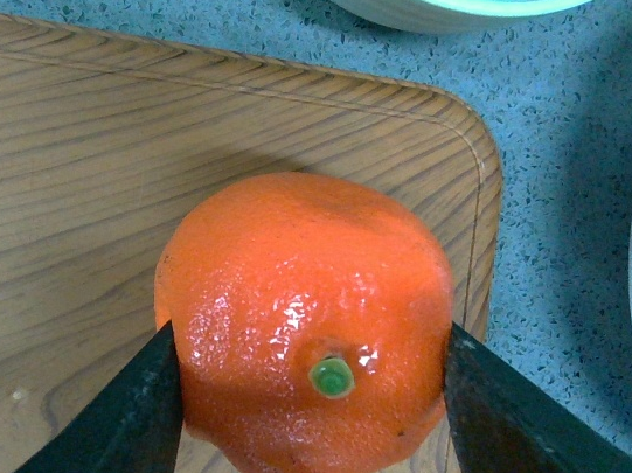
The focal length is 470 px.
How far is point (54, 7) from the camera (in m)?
0.14
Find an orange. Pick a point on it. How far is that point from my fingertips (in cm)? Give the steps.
Where the fingertips would meet: pixel (311, 336), depth ≈ 10.2 cm
Orange: pixel (303, 289), depth ≈ 8.4 cm
Forward = object depth − fingertip depth = 8.4 − 10.2 = -1.8 cm
Right of the fingertips ≈ -0.3 cm
Down from the fingertips ≈ -1.2 cm
Distance = √(forward² + right² + down²) = √((-1.8)² + (-0.3)² + (-1.2)²) = 2.2 cm
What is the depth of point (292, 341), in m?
0.08
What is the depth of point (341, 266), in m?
0.09
